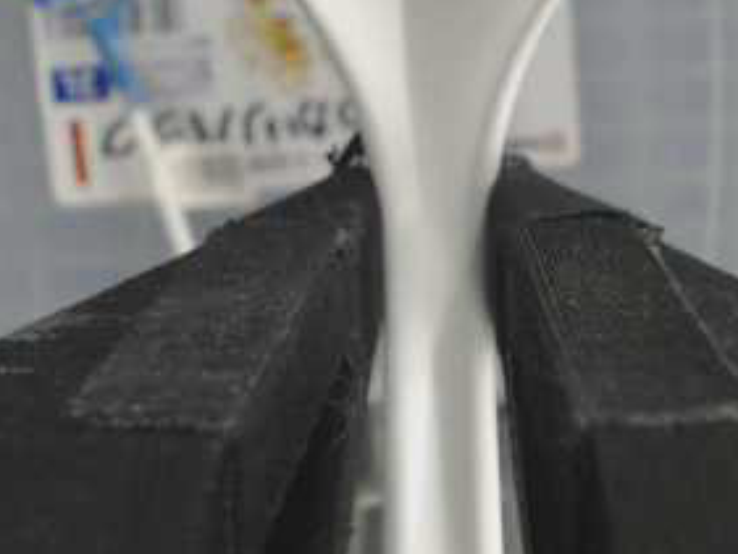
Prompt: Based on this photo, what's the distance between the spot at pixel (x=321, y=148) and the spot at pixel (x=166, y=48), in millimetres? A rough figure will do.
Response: Approx. 39 mm

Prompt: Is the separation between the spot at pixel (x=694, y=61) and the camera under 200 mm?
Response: No

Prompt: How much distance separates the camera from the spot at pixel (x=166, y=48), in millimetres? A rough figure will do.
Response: Approx. 357 mm

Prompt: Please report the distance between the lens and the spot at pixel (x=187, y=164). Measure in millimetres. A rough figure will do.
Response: Approx. 362 mm

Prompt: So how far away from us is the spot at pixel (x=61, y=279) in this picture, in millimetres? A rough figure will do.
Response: Approx. 373 mm

